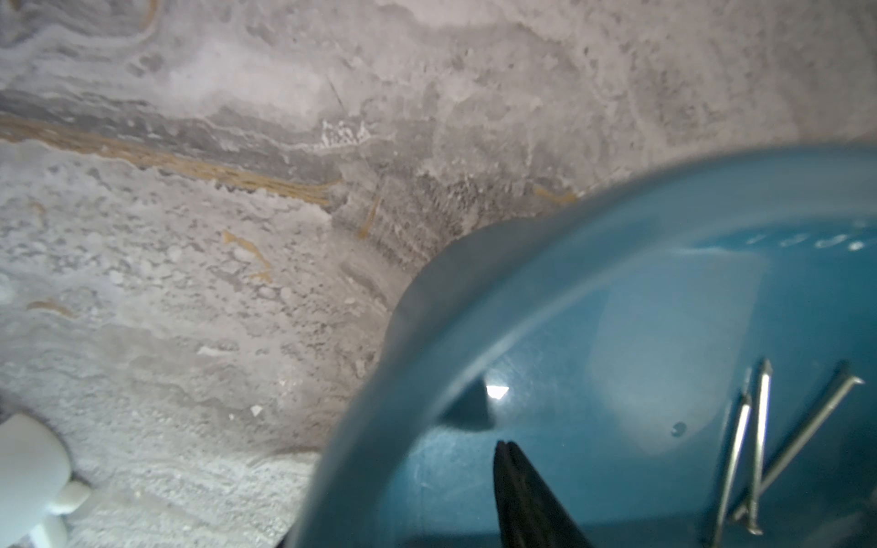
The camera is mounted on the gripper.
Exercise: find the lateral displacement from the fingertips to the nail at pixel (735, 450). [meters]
It's 0.116 m to the right.
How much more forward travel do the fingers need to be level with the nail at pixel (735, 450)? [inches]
Roughly 0.6 in.
